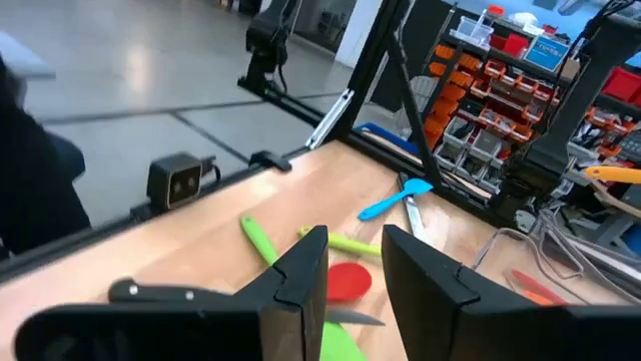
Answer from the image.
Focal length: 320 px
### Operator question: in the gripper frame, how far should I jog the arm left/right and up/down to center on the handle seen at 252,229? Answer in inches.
Shift 3.4 in left and 4.5 in down.

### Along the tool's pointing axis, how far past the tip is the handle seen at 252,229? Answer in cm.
That'd be 21.1 cm.

